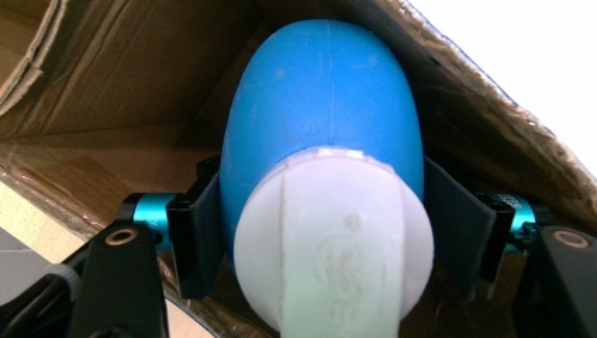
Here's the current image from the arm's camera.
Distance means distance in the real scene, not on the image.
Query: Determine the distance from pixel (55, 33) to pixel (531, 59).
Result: Best guess: 10.6 in.
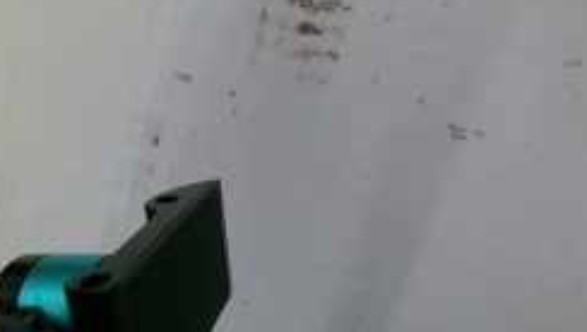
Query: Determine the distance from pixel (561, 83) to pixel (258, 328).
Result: Best guess: 7.0 in.
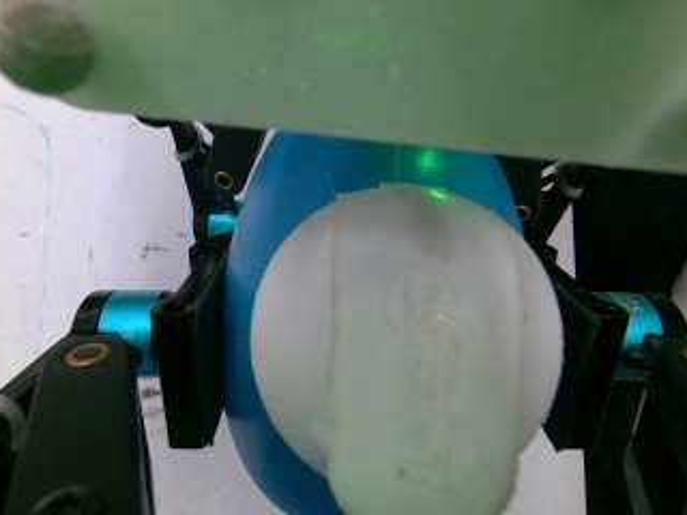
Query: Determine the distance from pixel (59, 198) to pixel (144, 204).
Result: Best guess: 1.9 in.
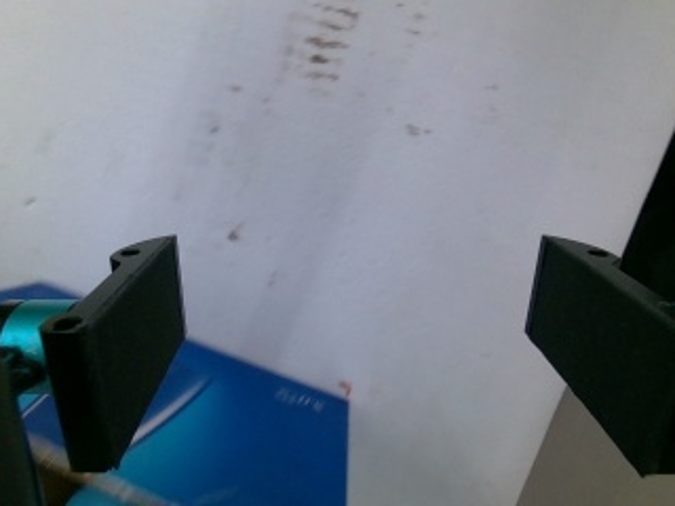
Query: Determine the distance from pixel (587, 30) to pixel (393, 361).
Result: Best guess: 10.0 in.
